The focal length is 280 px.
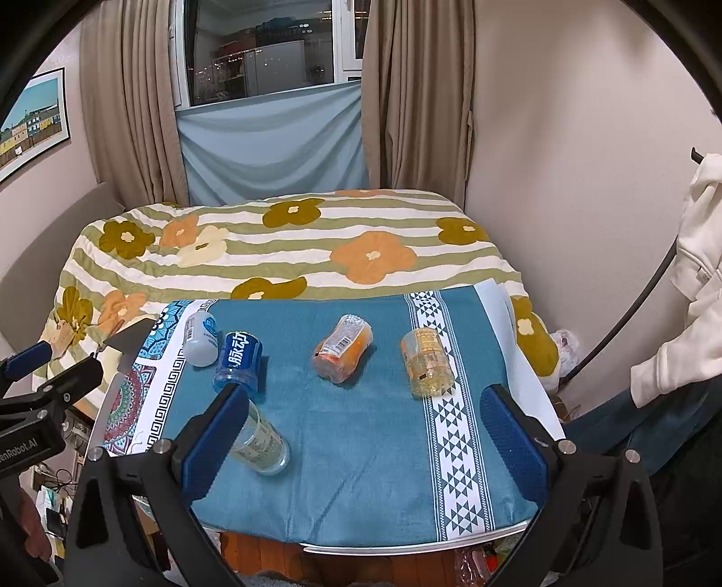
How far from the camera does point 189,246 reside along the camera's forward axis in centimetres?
102.4

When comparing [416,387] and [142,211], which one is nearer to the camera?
[416,387]

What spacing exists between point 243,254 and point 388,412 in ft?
2.750

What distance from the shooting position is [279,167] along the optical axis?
55.91 inches

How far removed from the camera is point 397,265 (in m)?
0.888

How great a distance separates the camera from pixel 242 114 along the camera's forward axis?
45.36 inches

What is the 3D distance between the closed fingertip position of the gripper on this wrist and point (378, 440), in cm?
24.0

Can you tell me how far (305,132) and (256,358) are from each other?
140.5 cm

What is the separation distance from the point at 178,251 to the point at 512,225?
1449 mm

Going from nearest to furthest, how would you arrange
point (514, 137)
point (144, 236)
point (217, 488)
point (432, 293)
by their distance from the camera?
1. point (217, 488)
2. point (432, 293)
3. point (514, 137)
4. point (144, 236)

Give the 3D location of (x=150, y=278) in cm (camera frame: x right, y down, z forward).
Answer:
(-86.1, -12.1, 88.6)

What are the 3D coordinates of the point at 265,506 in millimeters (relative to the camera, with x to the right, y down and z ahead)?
(-118, 240, 258)

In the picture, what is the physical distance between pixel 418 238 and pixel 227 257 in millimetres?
723

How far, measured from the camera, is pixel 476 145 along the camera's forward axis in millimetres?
1163

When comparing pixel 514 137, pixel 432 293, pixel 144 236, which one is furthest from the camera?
pixel 144 236

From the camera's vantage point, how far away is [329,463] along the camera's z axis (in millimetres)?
305

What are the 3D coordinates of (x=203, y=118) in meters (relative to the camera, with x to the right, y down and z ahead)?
(-0.900, -1.076, 1.100)

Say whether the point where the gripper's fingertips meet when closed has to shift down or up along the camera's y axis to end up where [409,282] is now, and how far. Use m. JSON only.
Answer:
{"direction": "up", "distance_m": 0.113}

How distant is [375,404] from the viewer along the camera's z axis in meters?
0.365

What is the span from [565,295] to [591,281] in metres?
0.133

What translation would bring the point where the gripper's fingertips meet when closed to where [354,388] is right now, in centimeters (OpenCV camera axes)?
(-1.2, 7.7, 25.5)

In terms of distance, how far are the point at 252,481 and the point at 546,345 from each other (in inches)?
26.62

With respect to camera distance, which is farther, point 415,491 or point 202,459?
point 415,491

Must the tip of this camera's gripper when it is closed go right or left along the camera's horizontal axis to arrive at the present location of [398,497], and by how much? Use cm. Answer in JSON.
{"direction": "right", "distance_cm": 4.2}

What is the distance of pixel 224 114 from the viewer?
1.122 m

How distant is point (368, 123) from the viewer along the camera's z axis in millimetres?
1207

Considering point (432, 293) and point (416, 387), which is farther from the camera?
point (432, 293)
